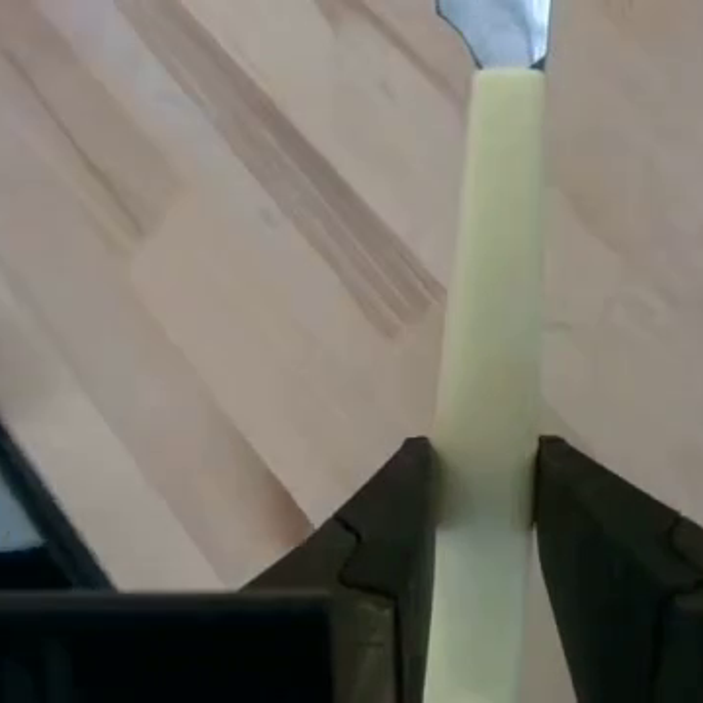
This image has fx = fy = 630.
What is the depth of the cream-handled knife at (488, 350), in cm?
9.5
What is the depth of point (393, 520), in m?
0.07
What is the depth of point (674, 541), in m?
0.07
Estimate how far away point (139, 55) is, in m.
0.25
